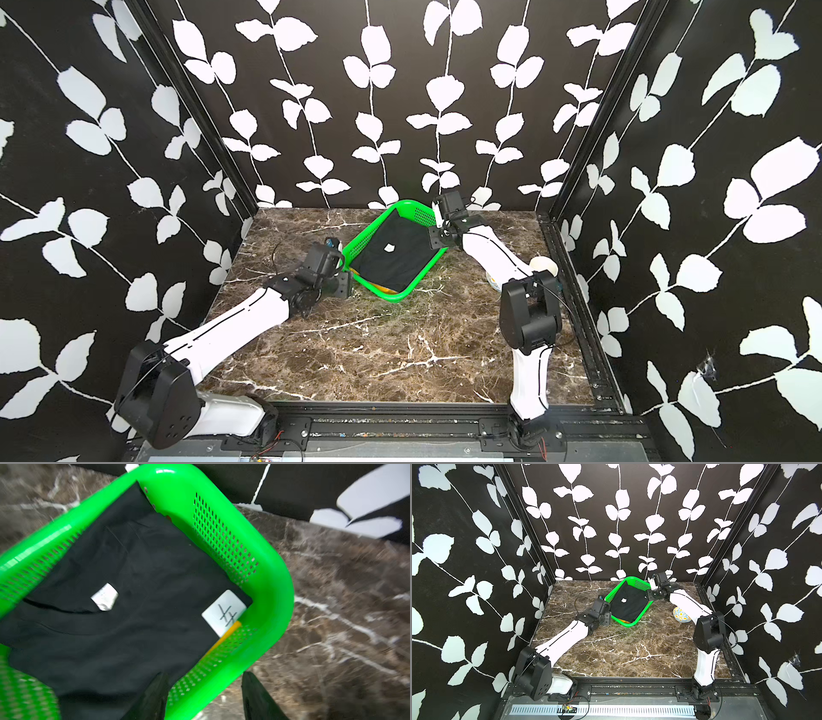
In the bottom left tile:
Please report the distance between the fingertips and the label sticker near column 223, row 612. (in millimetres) 89 millimeters
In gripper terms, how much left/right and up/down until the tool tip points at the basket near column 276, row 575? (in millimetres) right: 79 millimeters, up: 36 millimeters
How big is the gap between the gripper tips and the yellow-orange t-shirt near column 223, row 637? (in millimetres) 87 millimeters
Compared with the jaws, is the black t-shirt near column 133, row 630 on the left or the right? left
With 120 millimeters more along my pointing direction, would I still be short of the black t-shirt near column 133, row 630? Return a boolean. false
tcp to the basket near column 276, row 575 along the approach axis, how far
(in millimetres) 86 millimeters
